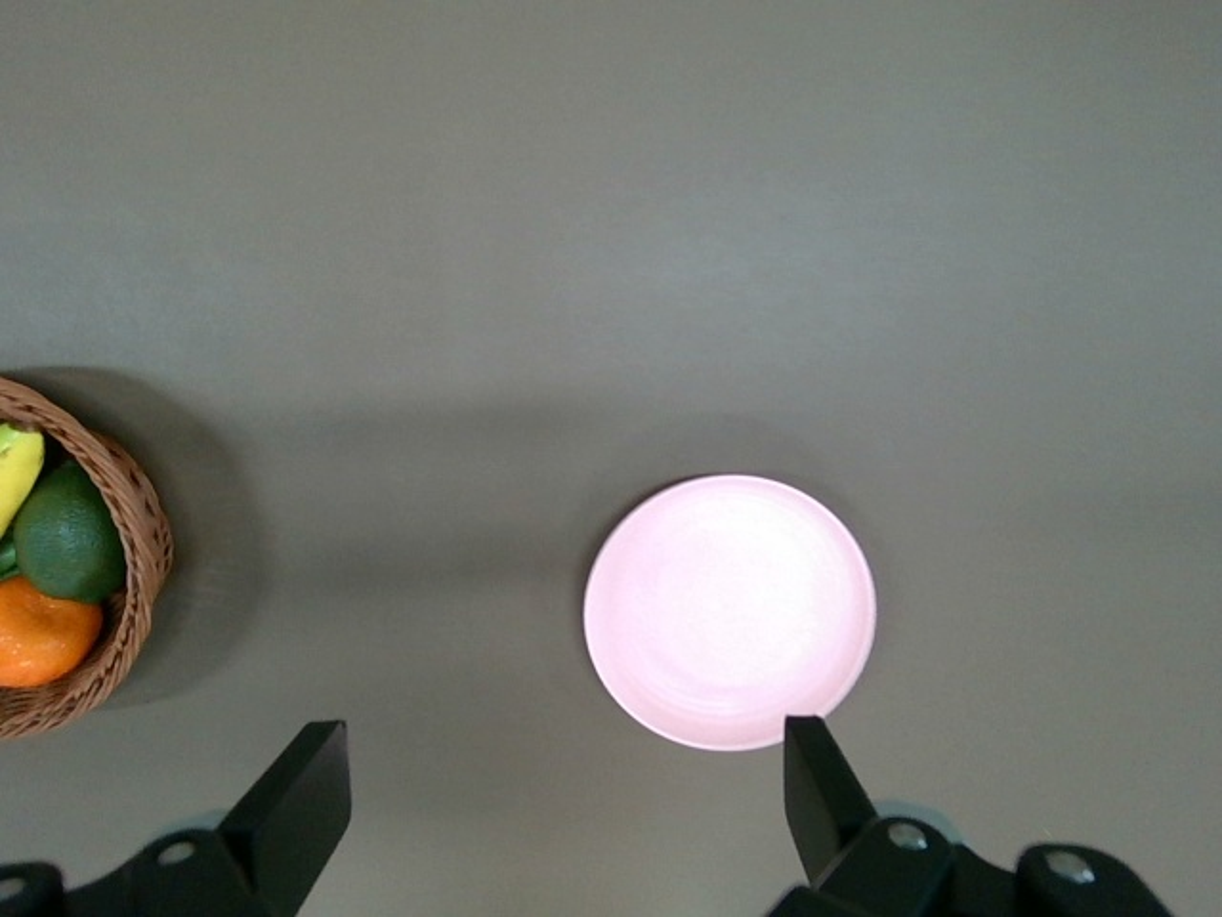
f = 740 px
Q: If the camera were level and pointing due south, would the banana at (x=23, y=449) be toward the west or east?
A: east
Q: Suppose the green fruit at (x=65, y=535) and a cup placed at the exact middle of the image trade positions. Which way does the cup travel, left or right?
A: left
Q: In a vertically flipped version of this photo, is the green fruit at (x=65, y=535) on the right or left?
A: left
